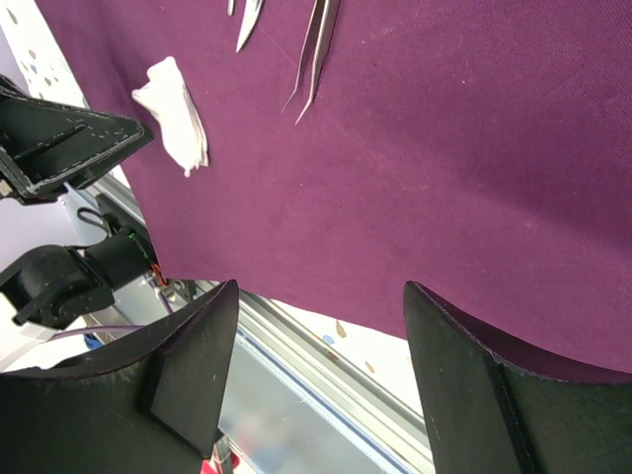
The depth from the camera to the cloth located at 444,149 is 17.7 centimeters.
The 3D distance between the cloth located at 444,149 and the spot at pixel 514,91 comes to 3.8 centimeters.
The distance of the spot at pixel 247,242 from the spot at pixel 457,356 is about 26.9 centimeters.
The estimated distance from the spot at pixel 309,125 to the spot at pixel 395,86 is 6.2 centimeters.
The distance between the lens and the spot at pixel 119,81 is 34.1 centimeters.
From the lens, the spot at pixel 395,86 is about 17.6 centimeters away.
